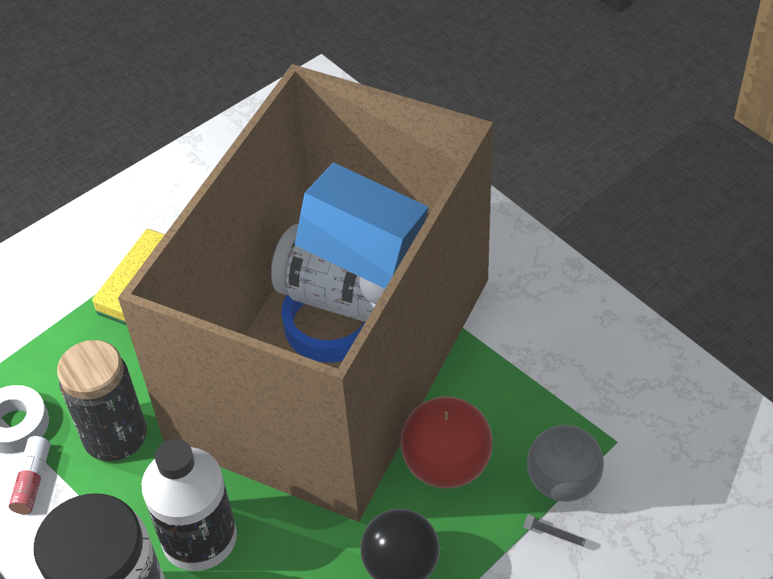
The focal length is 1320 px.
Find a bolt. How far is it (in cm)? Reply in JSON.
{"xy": [551, 531], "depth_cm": 114.6}
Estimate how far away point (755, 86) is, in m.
2.273
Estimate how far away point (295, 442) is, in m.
1.108
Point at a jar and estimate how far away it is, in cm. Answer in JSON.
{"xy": [101, 400], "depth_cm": 114.2}
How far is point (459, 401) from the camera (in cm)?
116.2
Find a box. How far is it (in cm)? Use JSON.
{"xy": [358, 223], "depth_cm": 111.5}
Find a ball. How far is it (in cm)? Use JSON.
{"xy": [565, 463], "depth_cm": 112.6}
